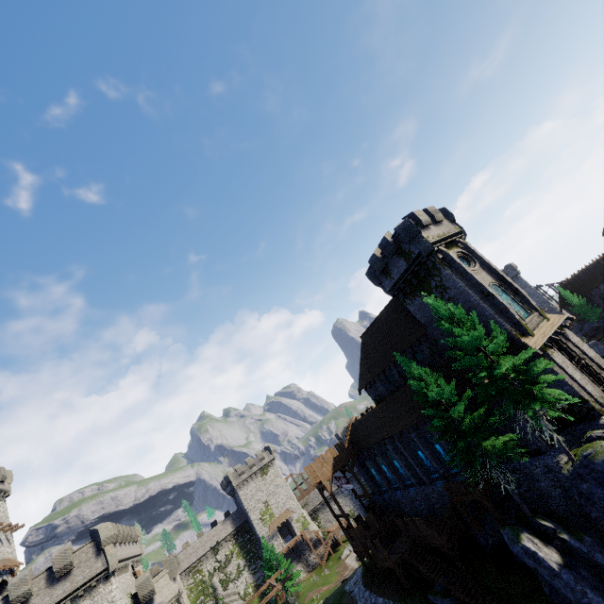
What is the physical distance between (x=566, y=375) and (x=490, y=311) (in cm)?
649

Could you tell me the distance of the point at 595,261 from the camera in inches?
2002

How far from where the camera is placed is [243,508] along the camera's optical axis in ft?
202

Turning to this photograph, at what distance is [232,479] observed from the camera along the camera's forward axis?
205 feet

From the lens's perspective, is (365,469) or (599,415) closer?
(599,415)

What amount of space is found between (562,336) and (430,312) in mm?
9943

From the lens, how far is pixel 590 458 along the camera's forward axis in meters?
17.0

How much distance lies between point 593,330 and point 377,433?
141 ft

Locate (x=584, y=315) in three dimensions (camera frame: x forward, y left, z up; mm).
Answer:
(51219, -47938, -2321)

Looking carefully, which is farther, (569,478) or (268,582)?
(268,582)

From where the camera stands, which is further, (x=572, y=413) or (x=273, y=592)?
(x=273, y=592)

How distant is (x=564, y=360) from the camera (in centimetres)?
2281

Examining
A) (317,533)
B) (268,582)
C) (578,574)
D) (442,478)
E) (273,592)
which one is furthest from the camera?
(317,533)

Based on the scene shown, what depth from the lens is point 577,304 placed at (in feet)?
169

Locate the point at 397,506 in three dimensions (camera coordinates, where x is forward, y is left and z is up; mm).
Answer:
(36875, -11696, -24948)

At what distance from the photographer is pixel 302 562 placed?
58.0 m

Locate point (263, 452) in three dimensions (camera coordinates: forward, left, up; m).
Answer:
(67.12, 8.50, -33.46)

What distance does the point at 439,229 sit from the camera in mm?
28250

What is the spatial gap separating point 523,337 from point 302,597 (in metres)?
54.3

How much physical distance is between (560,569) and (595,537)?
3.35 meters

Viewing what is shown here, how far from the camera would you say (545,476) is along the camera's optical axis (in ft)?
69.8

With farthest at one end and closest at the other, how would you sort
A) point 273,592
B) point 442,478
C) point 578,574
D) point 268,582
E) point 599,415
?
point 268,582
point 273,592
point 442,478
point 599,415
point 578,574

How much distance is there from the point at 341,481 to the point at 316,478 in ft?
11.4
